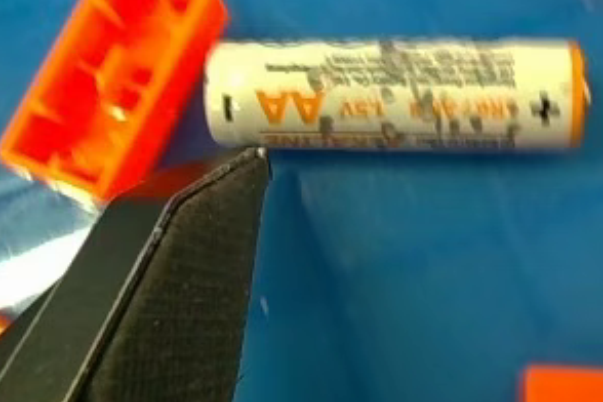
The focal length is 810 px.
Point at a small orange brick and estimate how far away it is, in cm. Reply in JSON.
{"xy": [105, 89], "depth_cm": 10.9}
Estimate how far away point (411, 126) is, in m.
0.105
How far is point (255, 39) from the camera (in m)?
0.120
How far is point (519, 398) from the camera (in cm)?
10.2
